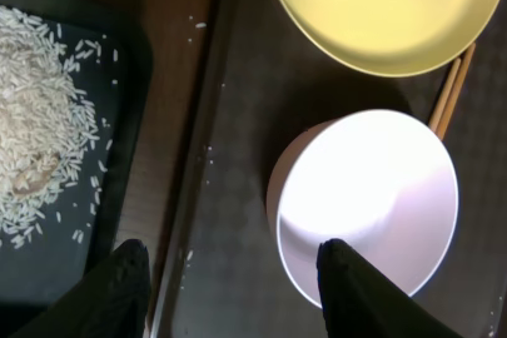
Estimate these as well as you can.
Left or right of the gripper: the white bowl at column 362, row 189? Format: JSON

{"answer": "right"}

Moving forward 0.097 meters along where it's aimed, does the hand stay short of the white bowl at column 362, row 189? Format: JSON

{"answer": true}

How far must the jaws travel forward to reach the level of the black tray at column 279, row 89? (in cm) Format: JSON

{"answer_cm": 16.8}

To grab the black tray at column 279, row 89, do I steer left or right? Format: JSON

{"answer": "right"}

